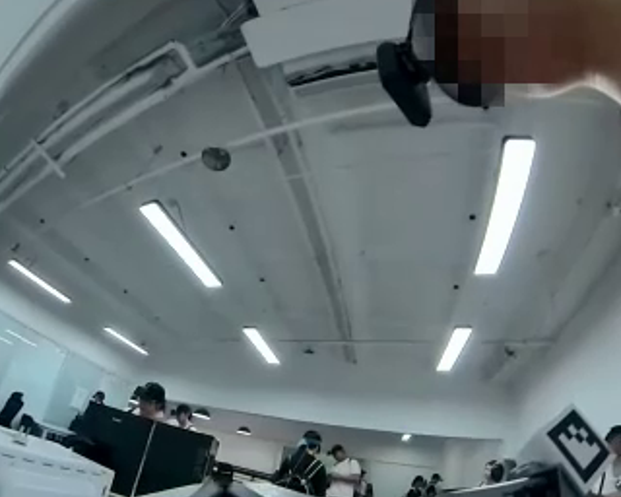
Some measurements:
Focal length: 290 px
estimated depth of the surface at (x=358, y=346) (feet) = 17.1
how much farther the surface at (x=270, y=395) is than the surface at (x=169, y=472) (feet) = 13.1
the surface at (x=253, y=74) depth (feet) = 7.1
